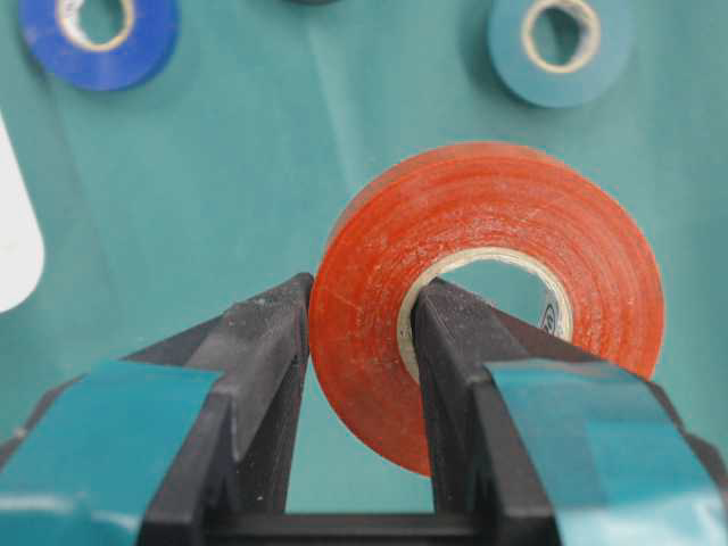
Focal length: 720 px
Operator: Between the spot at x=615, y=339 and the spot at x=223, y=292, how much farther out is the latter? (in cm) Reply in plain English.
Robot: The spot at x=223, y=292 is farther by 28.5cm.
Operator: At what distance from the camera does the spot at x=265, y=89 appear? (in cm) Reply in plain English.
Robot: Its depth is about 38.4cm.
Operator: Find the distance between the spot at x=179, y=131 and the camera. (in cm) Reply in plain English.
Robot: Somewhere near 38.8cm.
